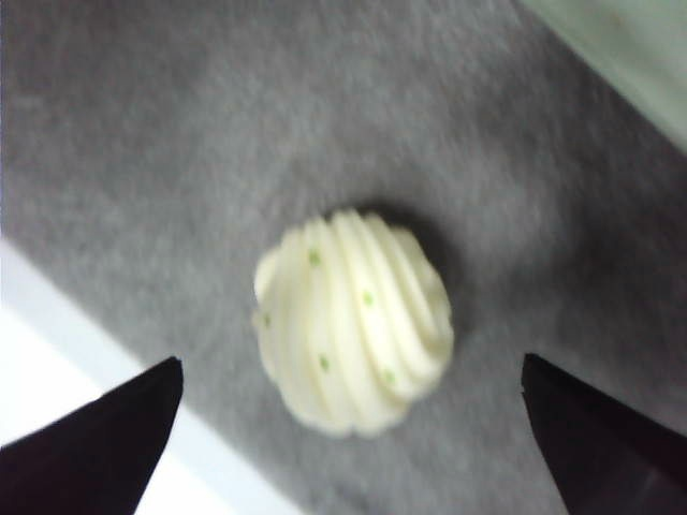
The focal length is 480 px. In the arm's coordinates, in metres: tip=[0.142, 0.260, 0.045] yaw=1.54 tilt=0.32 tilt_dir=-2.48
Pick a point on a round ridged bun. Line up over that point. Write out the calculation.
Round ridged bun: at (354, 323)
Going straight down, the gripper lands at: (355, 372)
Error right in the image ≈ 0.001 m
Error up in the image ≈ 0.014 m
Image right, in the arm's axes = (cos(yaw), sin(yaw)) = (cos(1.54), sin(1.54)) = (0.031, 1.000)
Image up, in the arm's axes = (-sin(yaw), cos(yaw)) = (-1.000, 0.031)
Move = error right × image right + error up × image up = 0.001 × (0.031, 1.000) + 0.014 × (-1.000, 0.031) = (-0.014, 0.001) m
Goal = tip + move = (0.142, 0.260) + (-0.014, 0.001) = (0.128, 0.261) m
Length of the move = √((-0.014)² + 0.001²) = 0.014 m
Lined up already (within 0.02 m)? 0.014 < 0.02, so yes
